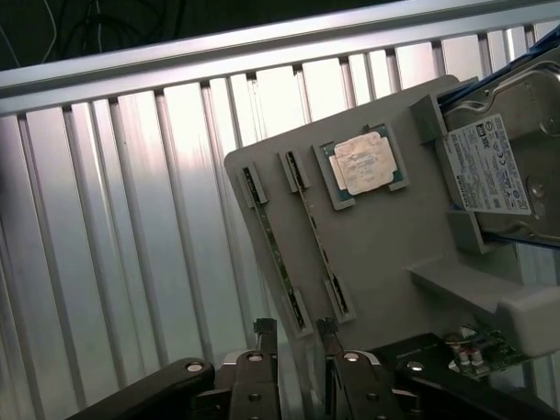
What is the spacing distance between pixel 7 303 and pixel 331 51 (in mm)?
359

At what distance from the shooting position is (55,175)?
0.310m

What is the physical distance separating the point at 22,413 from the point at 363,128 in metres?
0.391

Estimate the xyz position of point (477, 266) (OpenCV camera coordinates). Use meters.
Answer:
(0.169, 0.048, 0.307)

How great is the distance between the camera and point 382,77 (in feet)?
1.023

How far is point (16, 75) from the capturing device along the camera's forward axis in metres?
0.305

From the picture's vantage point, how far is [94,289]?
313mm

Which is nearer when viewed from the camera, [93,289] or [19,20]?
[93,289]

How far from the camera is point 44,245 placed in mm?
312

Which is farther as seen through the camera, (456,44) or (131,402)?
(456,44)

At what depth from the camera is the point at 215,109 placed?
1.023 feet

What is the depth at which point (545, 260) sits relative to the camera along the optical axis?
0.317m

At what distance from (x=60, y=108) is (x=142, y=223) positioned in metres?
0.121

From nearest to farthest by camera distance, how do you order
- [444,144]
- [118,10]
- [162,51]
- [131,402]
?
[131,402] < [444,144] < [162,51] < [118,10]

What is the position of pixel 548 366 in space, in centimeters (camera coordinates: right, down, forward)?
(24.0, 14.0, 31.8)

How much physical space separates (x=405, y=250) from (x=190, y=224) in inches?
7.29

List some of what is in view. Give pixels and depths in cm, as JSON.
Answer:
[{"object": "ribbed metal table", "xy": [122, 223], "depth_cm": 31.2}, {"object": "grey parts holder", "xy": [388, 259], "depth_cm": 30.6}]

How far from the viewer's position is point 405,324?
0.306 meters
